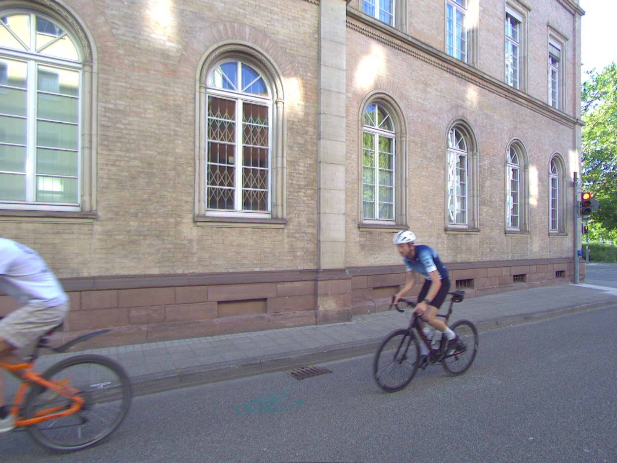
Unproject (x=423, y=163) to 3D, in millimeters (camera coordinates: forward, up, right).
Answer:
(9126, 1586, 2789)

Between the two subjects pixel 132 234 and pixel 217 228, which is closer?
pixel 132 234

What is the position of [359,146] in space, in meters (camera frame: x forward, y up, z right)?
(7.95, 1.71, 1.08)

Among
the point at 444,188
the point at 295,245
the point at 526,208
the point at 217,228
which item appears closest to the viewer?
the point at 217,228

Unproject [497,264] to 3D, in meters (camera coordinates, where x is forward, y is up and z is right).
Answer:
(10.97, -0.94, 5.56)

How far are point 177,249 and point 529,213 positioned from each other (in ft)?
37.3

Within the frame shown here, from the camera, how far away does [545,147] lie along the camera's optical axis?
1311 cm

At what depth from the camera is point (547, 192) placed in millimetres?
13654

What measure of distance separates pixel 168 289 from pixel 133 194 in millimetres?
1435

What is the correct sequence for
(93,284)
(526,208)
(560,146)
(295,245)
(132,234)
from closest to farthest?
(93,284)
(132,234)
(295,245)
(526,208)
(560,146)

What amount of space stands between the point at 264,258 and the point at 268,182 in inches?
51.6

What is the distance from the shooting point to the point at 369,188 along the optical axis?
28.1 feet

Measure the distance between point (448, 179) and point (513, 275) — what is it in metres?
4.30

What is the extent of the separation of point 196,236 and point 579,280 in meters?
14.2

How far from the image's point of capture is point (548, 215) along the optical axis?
14.1 m

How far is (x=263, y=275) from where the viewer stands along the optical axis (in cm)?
647

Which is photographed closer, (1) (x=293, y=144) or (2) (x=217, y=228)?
(2) (x=217, y=228)

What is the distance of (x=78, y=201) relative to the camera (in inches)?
212

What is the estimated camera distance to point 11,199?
519cm

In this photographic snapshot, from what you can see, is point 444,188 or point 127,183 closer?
point 127,183

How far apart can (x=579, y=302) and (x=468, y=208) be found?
137 inches

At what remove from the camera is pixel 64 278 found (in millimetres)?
2760

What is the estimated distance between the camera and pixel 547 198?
1363 centimetres
